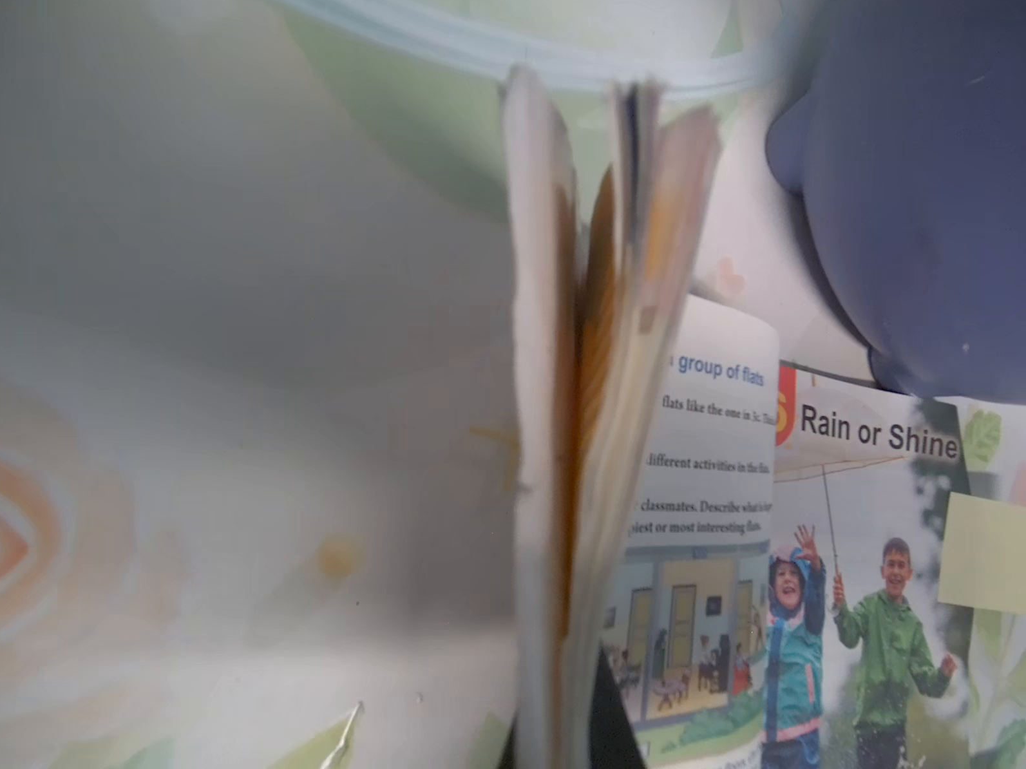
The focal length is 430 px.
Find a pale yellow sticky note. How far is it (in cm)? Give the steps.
Position in the image: (1000, 539)
Endpoints: (994, 610), (1010, 504)
Apparent size = sqrt((1010 - 994)^2 + (610 - 504)^2) = 107 px
Physical size: about 5.6 cm
Depth = focal length * physical size / apparent size = 430 * 5.6 / 107 = 22.5 cm
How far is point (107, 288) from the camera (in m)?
0.120
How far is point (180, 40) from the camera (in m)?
0.131
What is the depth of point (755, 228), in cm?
20.4
